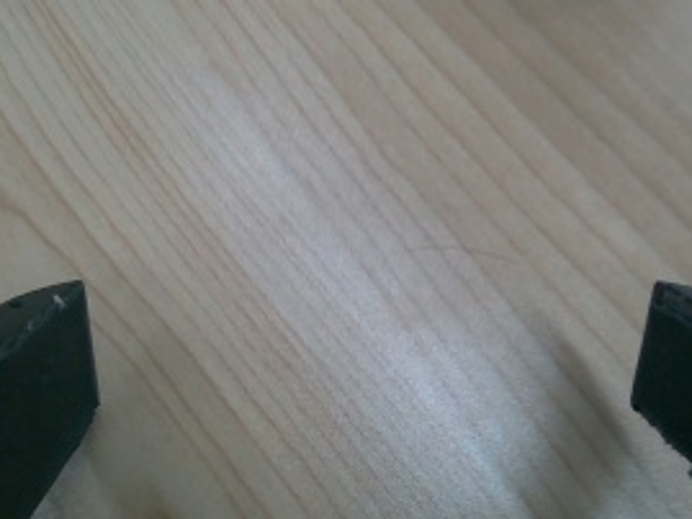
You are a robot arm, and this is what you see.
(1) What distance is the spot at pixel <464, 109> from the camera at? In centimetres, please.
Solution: 13.2
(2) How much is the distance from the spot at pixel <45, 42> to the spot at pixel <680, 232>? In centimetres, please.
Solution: 15.0
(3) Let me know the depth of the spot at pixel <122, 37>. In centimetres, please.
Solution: 13.2
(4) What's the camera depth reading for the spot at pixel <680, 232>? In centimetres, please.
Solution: 12.3
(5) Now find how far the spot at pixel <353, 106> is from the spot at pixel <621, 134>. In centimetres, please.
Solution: 6.2
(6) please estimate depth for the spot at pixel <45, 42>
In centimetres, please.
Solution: 12.9
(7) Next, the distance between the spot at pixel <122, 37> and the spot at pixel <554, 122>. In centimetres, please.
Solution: 10.4
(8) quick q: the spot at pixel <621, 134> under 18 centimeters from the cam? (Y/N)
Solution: Y
